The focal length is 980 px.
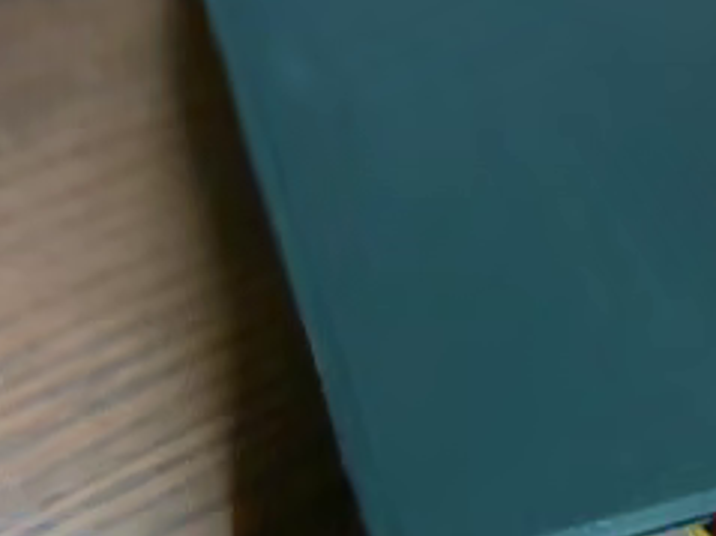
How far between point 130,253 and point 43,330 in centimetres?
2.5

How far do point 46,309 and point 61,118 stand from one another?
0.140 feet

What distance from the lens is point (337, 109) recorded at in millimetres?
226

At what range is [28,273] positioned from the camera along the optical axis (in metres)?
0.229

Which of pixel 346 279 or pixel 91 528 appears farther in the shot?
pixel 91 528

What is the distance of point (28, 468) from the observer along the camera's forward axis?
22.4 cm

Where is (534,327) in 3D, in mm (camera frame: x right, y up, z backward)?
(39, -13, -209)

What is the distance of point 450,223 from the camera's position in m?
0.217

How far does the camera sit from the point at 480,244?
8.54 inches

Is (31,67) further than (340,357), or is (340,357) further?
(31,67)

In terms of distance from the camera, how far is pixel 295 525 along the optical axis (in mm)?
246

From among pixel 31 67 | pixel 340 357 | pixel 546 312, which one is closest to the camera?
pixel 340 357

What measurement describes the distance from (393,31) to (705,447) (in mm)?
127

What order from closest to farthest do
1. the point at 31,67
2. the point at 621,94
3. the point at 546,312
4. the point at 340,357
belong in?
1. the point at 340,357
2. the point at 546,312
3. the point at 31,67
4. the point at 621,94

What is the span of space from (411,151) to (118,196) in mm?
67

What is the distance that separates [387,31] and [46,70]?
7.7 centimetres

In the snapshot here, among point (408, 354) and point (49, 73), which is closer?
point (408, 354)

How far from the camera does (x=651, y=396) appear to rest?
0.688 ft

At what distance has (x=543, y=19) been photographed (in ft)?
0.908

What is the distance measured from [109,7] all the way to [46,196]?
0.047 metres

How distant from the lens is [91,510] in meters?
0.228

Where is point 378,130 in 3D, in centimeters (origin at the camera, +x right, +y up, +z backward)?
(0.6, 3.1, -22.7)

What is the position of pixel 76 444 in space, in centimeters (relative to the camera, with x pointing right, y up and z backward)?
(-5.9, -3.9, -22.9)
